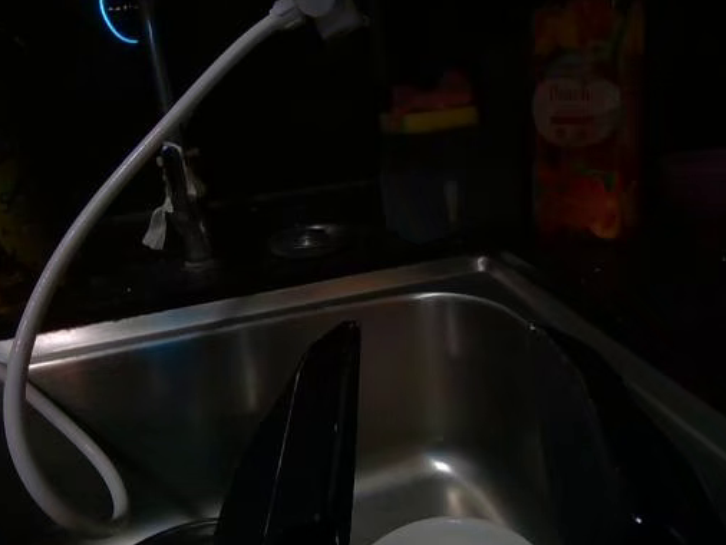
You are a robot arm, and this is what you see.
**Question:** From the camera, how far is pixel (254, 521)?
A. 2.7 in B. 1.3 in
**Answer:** A

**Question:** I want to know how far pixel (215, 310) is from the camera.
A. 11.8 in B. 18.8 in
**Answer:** B

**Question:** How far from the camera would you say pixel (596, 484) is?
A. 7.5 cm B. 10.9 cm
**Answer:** A

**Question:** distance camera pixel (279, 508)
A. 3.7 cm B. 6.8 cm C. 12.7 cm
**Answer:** B

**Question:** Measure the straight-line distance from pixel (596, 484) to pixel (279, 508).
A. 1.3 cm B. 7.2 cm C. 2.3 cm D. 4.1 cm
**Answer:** D

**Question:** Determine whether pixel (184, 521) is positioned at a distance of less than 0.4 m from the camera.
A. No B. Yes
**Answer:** A

